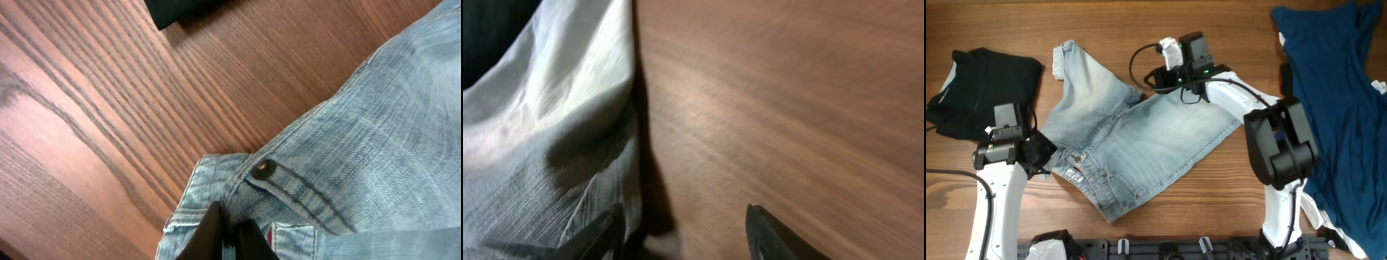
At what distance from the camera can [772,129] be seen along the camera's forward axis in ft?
0.457

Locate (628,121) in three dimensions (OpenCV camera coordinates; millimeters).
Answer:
(-50, -6, 184)

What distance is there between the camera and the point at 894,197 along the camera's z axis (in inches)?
4.22

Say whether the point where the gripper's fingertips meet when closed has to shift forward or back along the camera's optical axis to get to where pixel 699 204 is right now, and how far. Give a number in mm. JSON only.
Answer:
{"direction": "forward", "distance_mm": 50}

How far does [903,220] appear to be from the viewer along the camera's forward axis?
10.4cm

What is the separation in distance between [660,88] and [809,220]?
13.3cm

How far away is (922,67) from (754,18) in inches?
3.91

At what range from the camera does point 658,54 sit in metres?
0.195

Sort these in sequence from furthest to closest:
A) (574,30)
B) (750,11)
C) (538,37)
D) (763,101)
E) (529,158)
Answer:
(538,37), (574,30), (529,158), (750,11), (763,101)

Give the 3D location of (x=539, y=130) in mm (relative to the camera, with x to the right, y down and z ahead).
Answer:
(-139, 2, 213)

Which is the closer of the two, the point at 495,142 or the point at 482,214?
the point at 482,214

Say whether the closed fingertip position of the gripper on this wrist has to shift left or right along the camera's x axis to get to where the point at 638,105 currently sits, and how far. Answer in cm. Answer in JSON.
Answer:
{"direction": "left", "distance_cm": 4.2}

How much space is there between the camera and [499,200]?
0.635 ft

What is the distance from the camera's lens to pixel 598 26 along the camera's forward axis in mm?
231

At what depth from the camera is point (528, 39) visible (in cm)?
26.7

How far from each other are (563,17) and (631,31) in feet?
0.286

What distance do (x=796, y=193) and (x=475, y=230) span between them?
0.249 m

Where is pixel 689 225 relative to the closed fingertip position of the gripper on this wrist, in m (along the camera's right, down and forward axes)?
(-0.001, 0.024, 0.048)

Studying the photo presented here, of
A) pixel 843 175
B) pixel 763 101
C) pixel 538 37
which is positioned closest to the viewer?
pixel 843 175

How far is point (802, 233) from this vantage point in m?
0.118

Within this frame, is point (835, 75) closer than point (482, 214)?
Yes

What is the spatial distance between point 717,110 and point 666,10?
11.2 centimetres

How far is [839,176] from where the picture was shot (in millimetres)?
118

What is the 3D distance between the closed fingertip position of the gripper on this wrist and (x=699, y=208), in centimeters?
5.1

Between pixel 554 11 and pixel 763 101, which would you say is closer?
pixel 763 101

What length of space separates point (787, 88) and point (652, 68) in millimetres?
107

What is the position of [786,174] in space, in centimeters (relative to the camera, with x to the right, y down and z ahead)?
(5.2, 2.5, 12.9)
